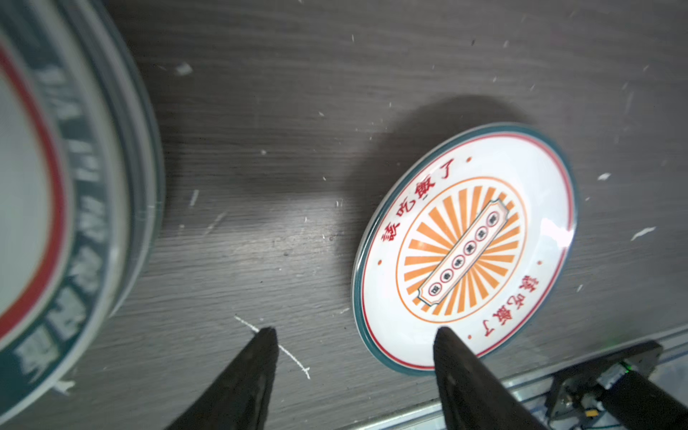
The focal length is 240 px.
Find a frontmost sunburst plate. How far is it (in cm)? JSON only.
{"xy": [469, 235], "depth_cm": 17.0}
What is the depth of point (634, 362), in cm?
31.3
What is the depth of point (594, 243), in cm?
24.0
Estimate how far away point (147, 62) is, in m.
0.105
